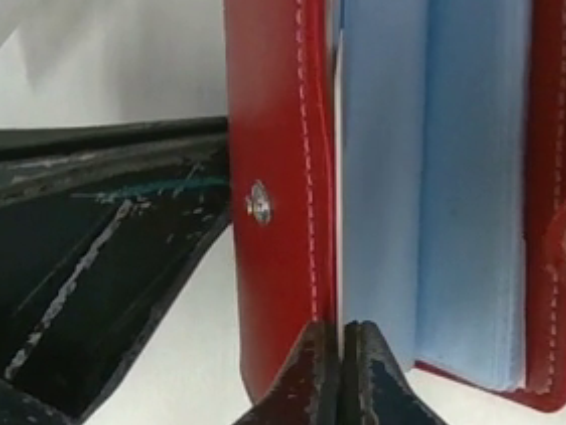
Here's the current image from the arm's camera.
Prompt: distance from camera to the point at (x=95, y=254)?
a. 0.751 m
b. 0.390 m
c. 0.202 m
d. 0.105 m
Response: c

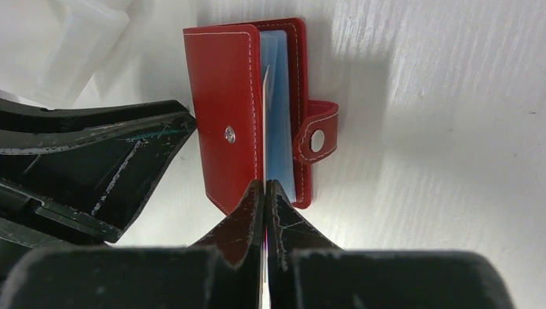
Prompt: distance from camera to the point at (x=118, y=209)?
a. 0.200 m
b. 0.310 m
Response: a

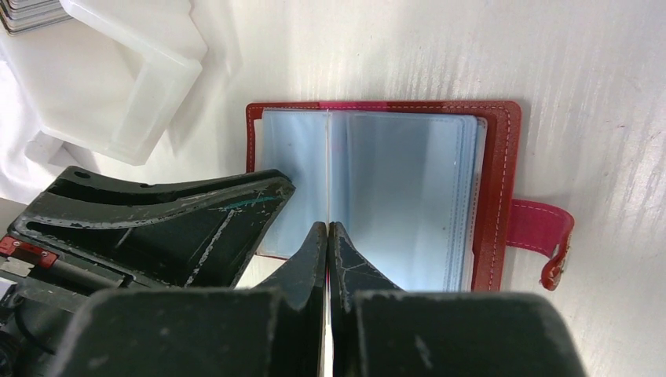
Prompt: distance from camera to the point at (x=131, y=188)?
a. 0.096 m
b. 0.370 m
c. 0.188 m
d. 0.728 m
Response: c

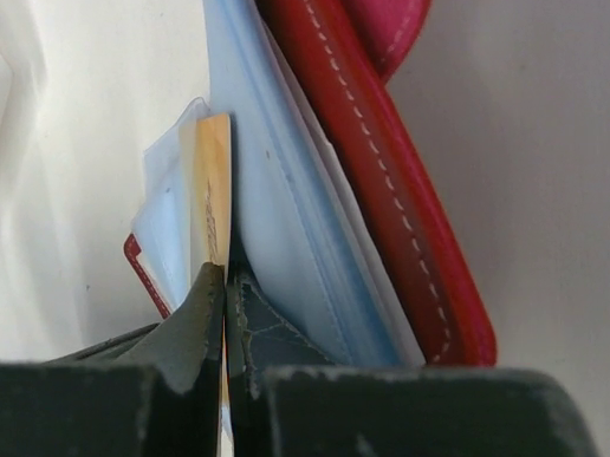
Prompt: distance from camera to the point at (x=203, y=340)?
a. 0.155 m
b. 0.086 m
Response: b

